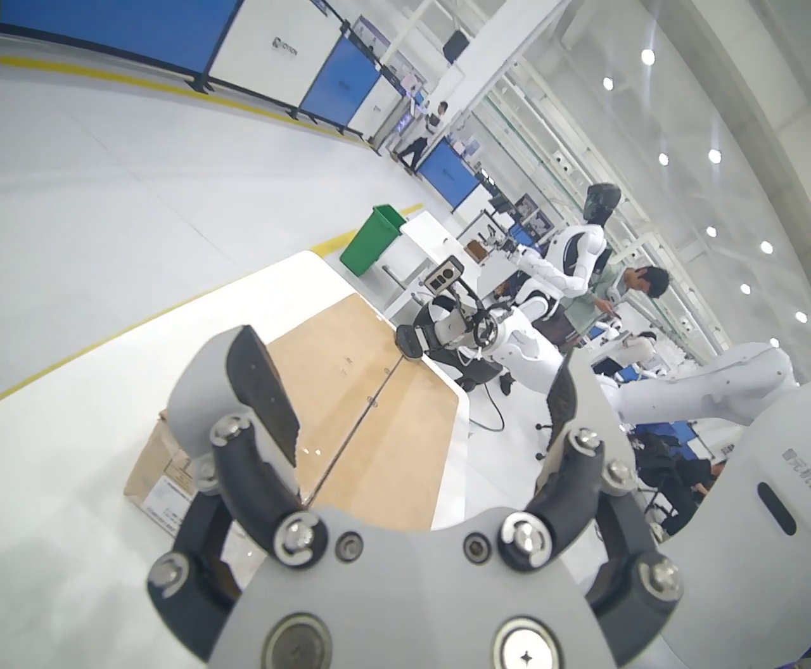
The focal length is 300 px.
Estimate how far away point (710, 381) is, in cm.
48.8
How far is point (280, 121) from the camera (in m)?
3.029
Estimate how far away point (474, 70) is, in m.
4.437
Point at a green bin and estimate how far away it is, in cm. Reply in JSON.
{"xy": [376, 235], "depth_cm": 198.1}
